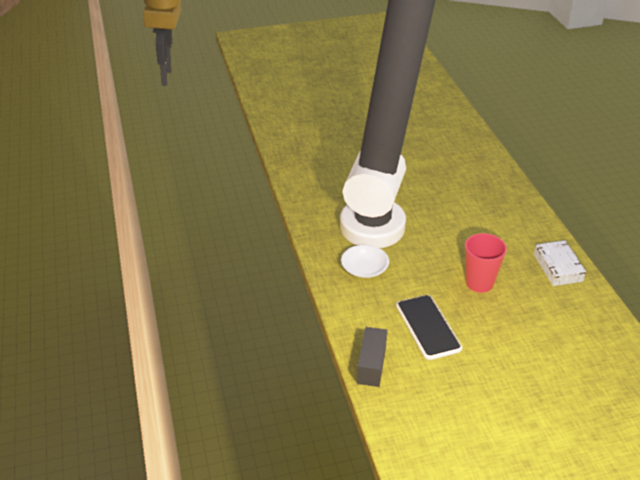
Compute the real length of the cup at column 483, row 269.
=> 0.4 ft.
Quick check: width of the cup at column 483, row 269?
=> 0.2 ft.
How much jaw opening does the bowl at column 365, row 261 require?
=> 0.3 ft.
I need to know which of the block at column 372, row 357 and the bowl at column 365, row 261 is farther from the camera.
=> The bowl.
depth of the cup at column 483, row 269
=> 5.0 ft.
